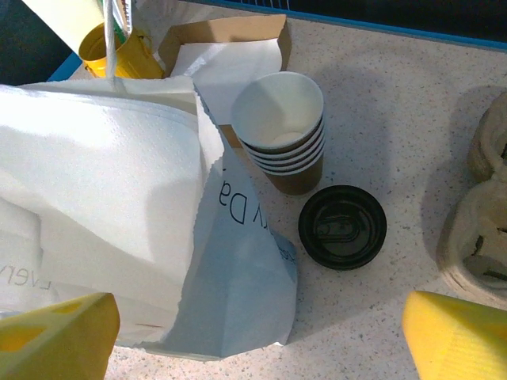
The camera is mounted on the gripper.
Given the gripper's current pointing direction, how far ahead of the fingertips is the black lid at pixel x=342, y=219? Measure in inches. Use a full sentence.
The approach-axis offset between the TCP and the black lid at pixel x=342, y=219 is 8.9 in.
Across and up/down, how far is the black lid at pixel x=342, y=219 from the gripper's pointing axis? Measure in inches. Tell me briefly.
Shift 3.7 in to the right and 4.2 in down.
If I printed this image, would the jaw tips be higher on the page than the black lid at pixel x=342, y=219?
No.
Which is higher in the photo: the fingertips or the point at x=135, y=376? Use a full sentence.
The fingertips are higher in the photo.
